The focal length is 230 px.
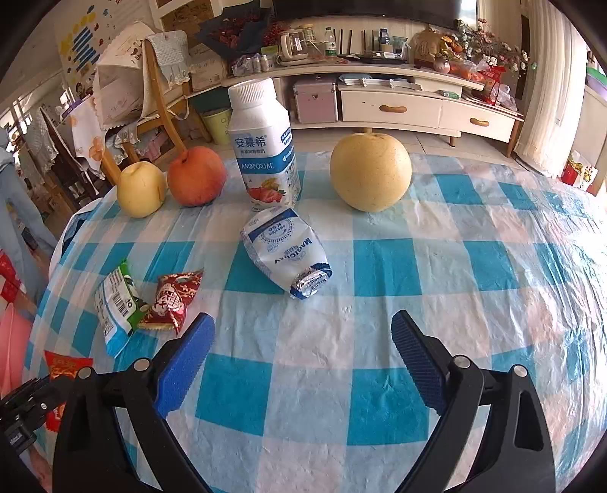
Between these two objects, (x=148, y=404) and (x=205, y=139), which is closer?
(x=148, y=404)

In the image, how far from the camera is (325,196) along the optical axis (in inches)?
9.87

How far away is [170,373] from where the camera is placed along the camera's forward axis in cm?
6.6

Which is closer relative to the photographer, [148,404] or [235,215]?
[148,404]

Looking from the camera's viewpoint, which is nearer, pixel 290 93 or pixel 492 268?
pixel 492 268

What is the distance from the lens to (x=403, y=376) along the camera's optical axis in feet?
0.438

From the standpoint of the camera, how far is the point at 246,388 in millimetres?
143

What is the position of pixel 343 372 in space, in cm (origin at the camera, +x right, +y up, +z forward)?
(2.6, -8.3, 14.3)

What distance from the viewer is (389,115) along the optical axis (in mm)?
1032

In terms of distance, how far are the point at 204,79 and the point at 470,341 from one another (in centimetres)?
164.9

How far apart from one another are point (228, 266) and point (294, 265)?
0.240 ft

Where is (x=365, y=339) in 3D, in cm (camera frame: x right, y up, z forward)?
(4.3, -6.4, 15.5)

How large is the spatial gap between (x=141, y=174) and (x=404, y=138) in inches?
52.95

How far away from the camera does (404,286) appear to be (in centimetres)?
17.6

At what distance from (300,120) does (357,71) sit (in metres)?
0.416

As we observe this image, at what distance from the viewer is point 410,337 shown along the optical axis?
88 mm

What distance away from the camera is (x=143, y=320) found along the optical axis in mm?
159
